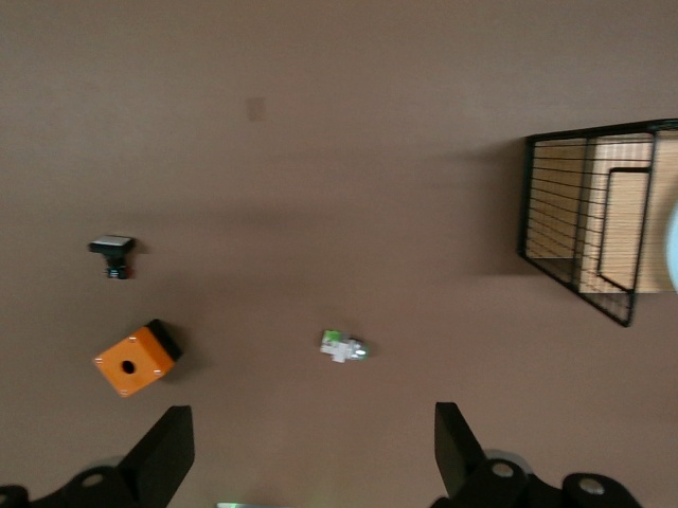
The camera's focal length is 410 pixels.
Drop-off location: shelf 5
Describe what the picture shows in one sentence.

A robot gripper's black fingers are above a plain brownish surface with an orange and black block, a small black object, a small white and green item, and a black wire basket at the right edge.

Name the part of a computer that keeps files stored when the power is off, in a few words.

The storage drive

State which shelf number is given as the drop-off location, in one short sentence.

The drop-off location is shelf 5.

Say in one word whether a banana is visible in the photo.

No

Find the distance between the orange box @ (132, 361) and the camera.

573 millimeters

